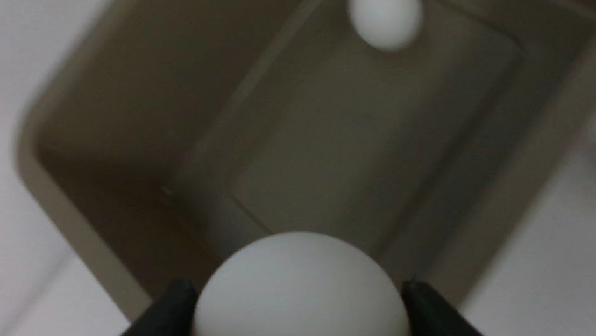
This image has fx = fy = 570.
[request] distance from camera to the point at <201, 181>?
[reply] Roughly 15.0 inches
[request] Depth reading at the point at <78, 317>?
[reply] Roughly 15.1 inches
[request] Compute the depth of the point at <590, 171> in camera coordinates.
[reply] Roughly 12.1 inches
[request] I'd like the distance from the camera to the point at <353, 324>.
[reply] Roughly 3.8 inches
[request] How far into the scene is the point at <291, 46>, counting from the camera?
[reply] Roughly 15.2 inches
